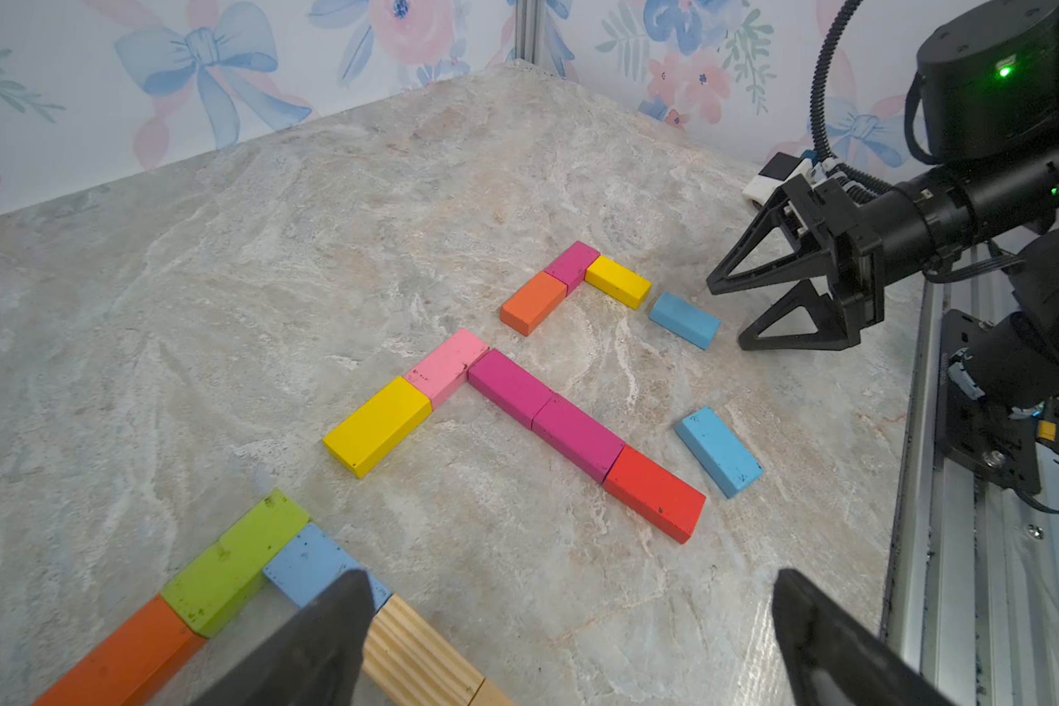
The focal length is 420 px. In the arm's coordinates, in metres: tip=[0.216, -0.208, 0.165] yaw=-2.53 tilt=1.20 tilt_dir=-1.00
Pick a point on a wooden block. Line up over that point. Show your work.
Wooden block: pixel (134, 661)
Spot straight below the gripper: (537, 675)
Offset right in the image ≈ -0.179 m
Offset up in the image ≈ 0.001 m
Image right, in the arm's axes = (cos(yaw), sin(yaw)) = (cos(-2.53), sin(-2.53)) = (-0.819, -0.574)
Image up, in the arm's axes = (-sin(yaw), cos(yaw)) = (0.574, -0.819)
Move = offset right × image right + offset up × image up = -0.179 × (-0.819, -0.574) + 0.001 × (0.574, -0.819) = (0.147, 0.102) m
Target = tip + move = (0.216, -0.208) + (0.147, 0.102) = (0.363, -0.106) m
Distance to move = √(0.147² + 0.102²) = 0.179 m
Lined up before the move (within 0.02 m)? 0.179 ≥ 0.02, so no
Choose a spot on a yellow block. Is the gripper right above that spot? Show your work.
Yellow block: pixel (367, 435)
Spot straight below the gripper: (537, 675)
Offset right in the image ≈ -0.114 m
Offset up in the image ≈ 0.111 m
Image right, in the arm's axes = (cos(yaw), sin(yaw)) = (cos(-2.53), sin(-2.53)) = (-0.819, -0.574)
Image up, in the arm's axes = (-sin(yaw), cos(yaw)) = (0.574, -0.819)
Move = offset right × image right + offset up × image up = -0.114 × (-0.819, -0.574) + 0.111 × (0.574, -0.819) = (0.157, -0.025) m
Target = tip + move = (0.216, -0.208) + (0.157, -0.025) = (0.373, -0.233) m
Distance to move = √(0.157² + (-0.025)²) = 0.159 m
Lined up (within 0.02 m)? 0.159 ≥ 0.02, so no
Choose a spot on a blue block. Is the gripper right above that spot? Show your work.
Blue block: pixel (734, 469)
Spot straight below the gripper: (537, 675)
Offset right in the image ≈ 0.127 m
Offset up in the image ≈ 0.106 m
Image right, in the arm's axes = (cos(yaw), sin(yaw)) = (cos(-2.53), sin(-2.53)) = (-0.819, -0.574)
Image up, in the arm's axes = (-sin(yaw), cos(yaw)) = (0.574, -0.819)
Move = offset right × image right + offset up × image up = 0.127 × (-0.819, -0.574) + 0.106 × (0.574, -0.819) = (-0.043, -0.160) m
Target = tip + move = (0.216, -0.208) + (-0.043, -0.160) = (0.173, -0.368) m
Distance to move = √((-0.043)² + (-0.160)²) = 0.166 m
Lined up (within 0.02 m)? 0.166 ≥ 0.02, so no
